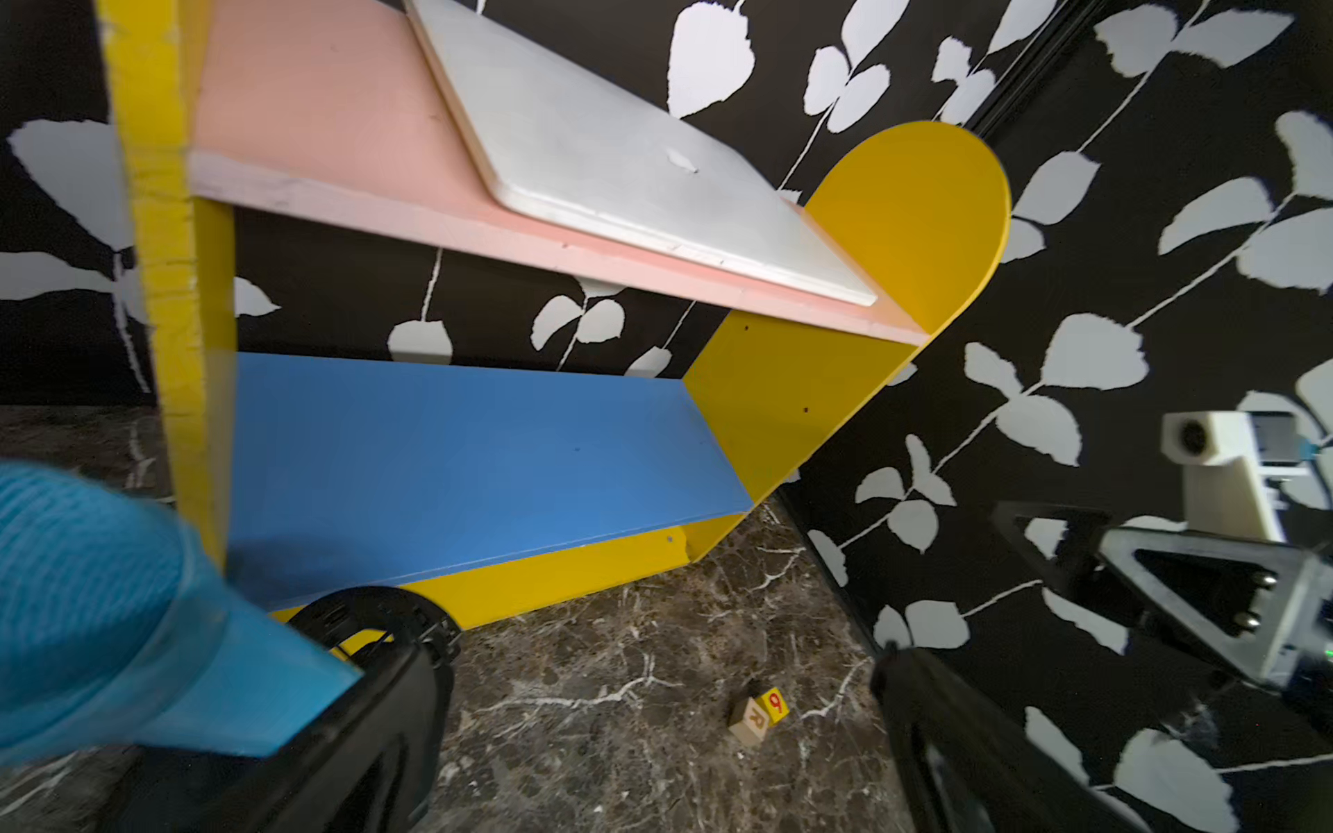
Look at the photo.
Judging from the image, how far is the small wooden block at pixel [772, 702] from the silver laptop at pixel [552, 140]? approx. 58.1 cm
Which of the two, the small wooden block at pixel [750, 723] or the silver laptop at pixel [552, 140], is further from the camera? the small wooden block
